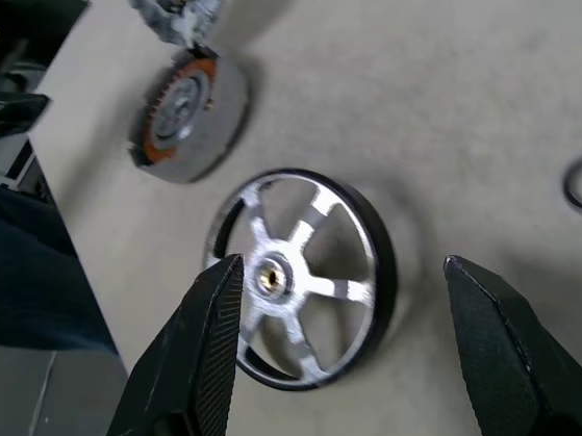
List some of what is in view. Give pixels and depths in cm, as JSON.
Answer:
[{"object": "rotor", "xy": [298, 276], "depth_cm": 14.6}]

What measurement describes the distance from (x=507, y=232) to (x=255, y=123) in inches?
5.92

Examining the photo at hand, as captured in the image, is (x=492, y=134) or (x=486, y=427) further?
(x=492, y=134)

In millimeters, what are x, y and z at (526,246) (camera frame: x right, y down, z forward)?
(73, 9, 126)

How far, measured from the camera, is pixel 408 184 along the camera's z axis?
0.520 ft

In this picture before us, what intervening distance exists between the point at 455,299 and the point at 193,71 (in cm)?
21.9

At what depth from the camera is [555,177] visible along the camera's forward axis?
12.6 cm

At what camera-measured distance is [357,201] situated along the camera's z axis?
5.96 inches

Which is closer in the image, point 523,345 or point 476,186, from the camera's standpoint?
point 523,345

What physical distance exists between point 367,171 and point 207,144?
10.2cm

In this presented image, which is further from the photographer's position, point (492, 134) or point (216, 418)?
point (492, 134)

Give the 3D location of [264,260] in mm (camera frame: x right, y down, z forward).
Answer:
(-9, 16, 152)

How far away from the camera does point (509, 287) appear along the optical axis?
3.28 inches

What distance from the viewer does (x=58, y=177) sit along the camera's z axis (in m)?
0.402

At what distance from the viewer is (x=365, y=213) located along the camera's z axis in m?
0.150

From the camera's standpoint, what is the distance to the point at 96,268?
291 mm

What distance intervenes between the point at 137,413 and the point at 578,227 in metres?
0.124

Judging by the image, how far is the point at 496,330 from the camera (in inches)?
3.02
